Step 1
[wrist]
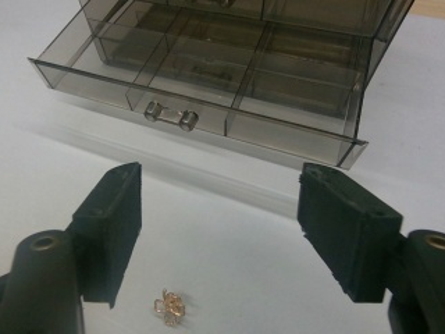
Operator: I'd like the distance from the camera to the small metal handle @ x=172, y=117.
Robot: 7.6in.
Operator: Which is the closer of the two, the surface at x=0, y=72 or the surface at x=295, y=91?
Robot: The surface at x=295, y=91.
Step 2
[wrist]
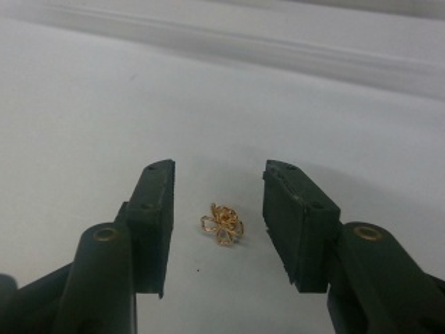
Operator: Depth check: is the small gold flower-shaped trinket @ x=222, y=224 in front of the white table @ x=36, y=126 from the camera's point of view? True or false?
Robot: True.
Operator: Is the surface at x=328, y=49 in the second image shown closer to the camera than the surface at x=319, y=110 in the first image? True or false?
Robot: True.
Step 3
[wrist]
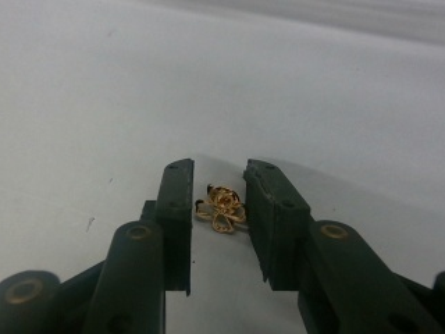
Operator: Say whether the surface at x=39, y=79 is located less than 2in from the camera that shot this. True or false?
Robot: False.
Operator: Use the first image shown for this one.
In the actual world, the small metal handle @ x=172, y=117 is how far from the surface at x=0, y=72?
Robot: 8.6in.
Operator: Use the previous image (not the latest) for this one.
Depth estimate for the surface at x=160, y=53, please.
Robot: 6.3in.
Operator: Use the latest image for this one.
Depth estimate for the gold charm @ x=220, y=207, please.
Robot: 4.3in.
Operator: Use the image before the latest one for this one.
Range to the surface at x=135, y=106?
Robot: 6.1in.
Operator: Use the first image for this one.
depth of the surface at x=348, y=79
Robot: 8.5in.
